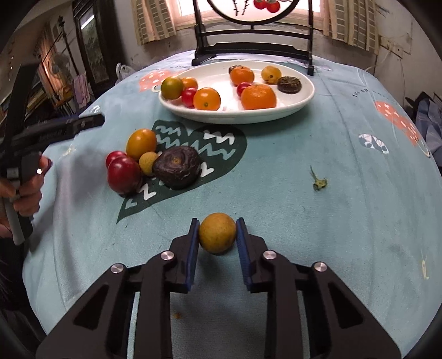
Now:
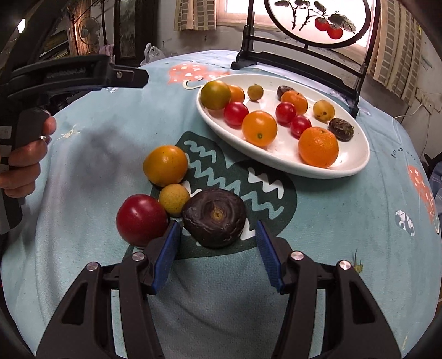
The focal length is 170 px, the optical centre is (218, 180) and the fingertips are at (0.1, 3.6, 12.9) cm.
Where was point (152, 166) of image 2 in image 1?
[130, 146]
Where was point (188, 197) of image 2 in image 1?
[156, 157]
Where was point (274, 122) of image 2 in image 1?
[215, 92]
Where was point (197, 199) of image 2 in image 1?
[161, 155]
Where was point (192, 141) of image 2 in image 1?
[161, 126]
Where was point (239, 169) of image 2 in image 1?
[197, 133]
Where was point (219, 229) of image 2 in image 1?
[178, 169]
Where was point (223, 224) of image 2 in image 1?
[181, 164]
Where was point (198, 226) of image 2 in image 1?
[163, 171]
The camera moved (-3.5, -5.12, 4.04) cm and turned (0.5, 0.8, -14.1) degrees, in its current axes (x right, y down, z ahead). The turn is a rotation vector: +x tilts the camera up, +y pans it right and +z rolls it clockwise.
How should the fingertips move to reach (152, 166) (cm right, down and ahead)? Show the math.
Same point in image 1: (130, 146)
Lens distortion: too large to triangulate
Depth ≈ 13.2 cm
Right of the camera ≈ -5.5 cm
Down from the camera ≈ -1.1 cm
From the fingertips = (right, down, depth) - fingertips = (-5.5, -1.1, 13.2) - (0.1, 3.6, 12.9) = (-5.6, -4.7, 0.3) cm
Is that point where the fingertips would close? no
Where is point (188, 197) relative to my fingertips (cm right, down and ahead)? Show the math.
Same point in image 1: (156, 157)
Lens distortion: small
With the camera's turn undone = (156, 157) rotated by (-0.5, -0.8, 14.1) degrees = (161, 144)
Shift in y = 144 - 197 = -53 px
Pixels from centre = 144 - 180 = -36 px
Depth = (focal length · move down - pixels from centre · move ahead) / shift = (170 · (-5.12) - (-36) · 4.04) / (-53) = (-870.4 - (-145.44)) / (-53) = -724.96 / (-53) = 13.7 cm
Right of the camera = (x - centre x) · depth / focal length = (188 - 218) · 13.7 / 170 = -2.4 cm
Down from the camera = (y - centre y) · depth / focal length = (197 - 180) · 13.7 / 170 = 1.4 cm
From the fingertips = (right, down, depth) - fingertips = (-2.4, 1.4, 13.7) - (0.1, 3.6, 12.9) = (-2.5, -2.2, 0.8) cm
Is that point where the fingertips would close? no
